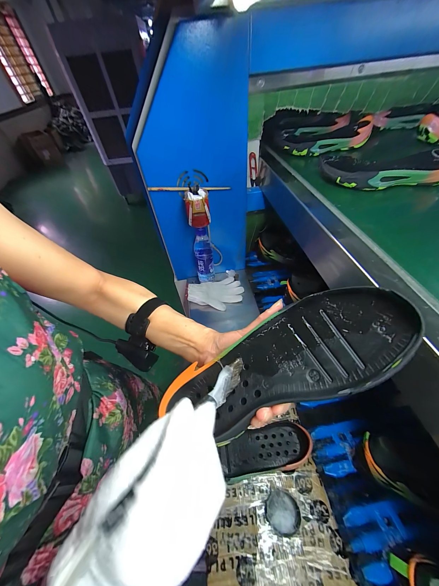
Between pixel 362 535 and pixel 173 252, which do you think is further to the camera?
pixel 173 252

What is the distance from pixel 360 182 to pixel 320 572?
27.39 inches

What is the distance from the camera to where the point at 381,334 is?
0.629 ft

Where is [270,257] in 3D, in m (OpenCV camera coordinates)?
(0.210, -0.146, 0.864)

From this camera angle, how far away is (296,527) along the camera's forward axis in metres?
0.380

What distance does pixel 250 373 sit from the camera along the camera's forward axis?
0.797ft

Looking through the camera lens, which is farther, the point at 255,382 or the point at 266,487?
the point at 266,487

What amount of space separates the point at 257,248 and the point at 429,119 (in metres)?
0.605

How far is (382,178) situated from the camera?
408 millimetres

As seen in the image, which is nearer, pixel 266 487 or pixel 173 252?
pixel 266 487

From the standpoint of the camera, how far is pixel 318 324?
9.05 inches

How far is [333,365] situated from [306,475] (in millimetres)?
380

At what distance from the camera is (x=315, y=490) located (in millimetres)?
417

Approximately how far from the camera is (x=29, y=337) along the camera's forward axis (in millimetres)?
180

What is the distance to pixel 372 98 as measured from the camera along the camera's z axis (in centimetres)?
53.8

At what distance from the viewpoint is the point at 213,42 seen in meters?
0.443

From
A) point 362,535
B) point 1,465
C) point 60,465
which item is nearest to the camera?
point 1,465

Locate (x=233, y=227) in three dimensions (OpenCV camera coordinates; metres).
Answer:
(0.049, -0.231, 0.742)

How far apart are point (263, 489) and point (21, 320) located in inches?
20.17

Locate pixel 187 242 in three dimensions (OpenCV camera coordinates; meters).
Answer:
(-0.113, -0.175, 0.741)

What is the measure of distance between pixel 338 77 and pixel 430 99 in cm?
29.1

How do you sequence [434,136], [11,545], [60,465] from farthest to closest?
1. [434,136]
2. [60,465]
3. [11,545]
